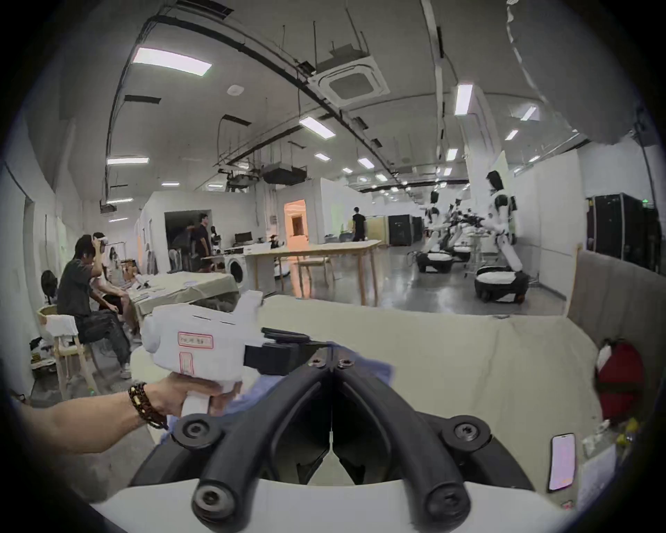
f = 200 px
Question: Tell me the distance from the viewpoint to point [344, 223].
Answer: Its depth is about 327.1 inches.

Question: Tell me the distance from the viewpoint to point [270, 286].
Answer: Its depth is about 121.0 inches.

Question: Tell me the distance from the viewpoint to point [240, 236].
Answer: Its depth is about 277.5 inches.

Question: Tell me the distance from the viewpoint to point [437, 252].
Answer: Its depth is about 136.7 inches.

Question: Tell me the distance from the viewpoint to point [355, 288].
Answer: Its depth is about 123.5 inches.

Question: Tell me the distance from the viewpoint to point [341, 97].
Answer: Its depth is about 100.1 inches.

